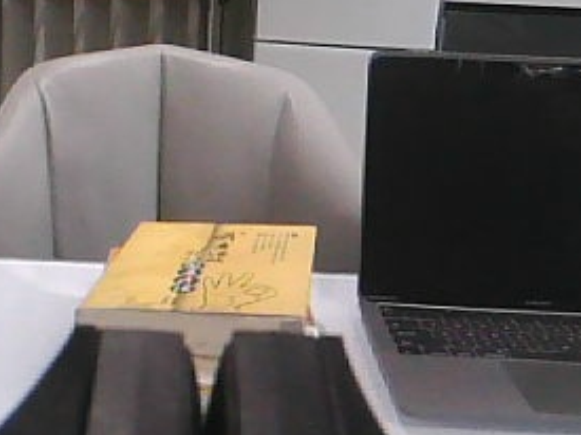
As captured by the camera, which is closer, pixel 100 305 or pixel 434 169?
pixel 100 305

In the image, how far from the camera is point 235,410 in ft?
0.323

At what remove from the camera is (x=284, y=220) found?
1.190 metres

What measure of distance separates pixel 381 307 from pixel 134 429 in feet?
2.487

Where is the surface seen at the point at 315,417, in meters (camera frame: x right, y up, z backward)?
(0.002, -0.019, -0.099)

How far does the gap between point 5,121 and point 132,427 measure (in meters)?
1.097

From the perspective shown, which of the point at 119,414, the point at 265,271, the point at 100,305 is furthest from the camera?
the point at 265,271

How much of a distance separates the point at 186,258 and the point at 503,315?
26.6cm

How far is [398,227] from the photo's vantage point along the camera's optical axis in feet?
2.826

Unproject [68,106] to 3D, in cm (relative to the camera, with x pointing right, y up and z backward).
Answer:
(-25.6, 12.8, -117.5)

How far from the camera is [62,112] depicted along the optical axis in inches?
46.07

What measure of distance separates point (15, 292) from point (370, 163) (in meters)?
0.311

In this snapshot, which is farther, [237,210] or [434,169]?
[237,210]

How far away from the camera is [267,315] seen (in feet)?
2.112

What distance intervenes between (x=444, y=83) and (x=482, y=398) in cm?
27.7

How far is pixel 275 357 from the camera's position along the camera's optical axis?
0.358 ft

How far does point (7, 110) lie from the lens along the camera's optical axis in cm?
115.6

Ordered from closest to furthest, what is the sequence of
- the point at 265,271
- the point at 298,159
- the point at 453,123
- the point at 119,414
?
the point at 119,414 → the point at 265,271 → the point at 453,123 → the point at 298,159

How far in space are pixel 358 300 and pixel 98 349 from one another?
758 millimetres

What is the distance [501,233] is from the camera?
34.18 inches

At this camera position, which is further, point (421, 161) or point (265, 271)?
point (421, 161)

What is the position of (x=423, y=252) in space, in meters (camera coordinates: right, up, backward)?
(0.109, -0.028, -0.865)

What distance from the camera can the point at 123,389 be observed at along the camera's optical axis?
4.04 inches
